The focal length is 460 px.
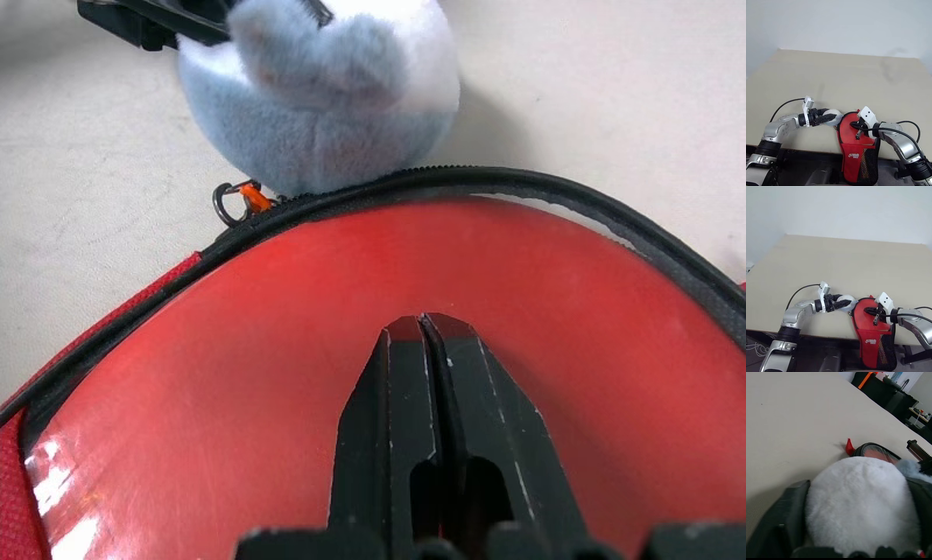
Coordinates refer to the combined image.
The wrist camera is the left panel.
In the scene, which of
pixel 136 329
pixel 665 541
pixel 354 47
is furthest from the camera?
pixel 136 329

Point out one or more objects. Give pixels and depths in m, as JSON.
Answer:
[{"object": "table tennis paddle", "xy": [291, 466], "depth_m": 0.093}]

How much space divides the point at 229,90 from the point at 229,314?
2.04 inches

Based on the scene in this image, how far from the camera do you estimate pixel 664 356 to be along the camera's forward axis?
0.101 m

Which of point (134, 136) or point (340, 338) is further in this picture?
point (134, 136)

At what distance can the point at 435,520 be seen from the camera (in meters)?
0.066

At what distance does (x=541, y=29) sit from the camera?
0.186 m

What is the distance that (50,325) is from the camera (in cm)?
13.1

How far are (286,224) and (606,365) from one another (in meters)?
0.084

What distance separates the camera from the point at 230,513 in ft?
0.296

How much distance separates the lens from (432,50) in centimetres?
10.4

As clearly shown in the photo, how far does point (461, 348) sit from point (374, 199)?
2.21 inches

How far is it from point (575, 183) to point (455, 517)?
3.95 inches

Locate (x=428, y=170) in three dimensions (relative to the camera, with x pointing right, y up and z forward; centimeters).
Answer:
(1.6, 3.0, 12.3)

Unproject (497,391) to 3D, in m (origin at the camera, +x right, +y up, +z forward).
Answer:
(0.020, -0.017, 0.070)

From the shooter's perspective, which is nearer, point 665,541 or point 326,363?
point 665,541

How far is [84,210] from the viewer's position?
0.497ft

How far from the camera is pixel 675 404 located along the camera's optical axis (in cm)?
9.7
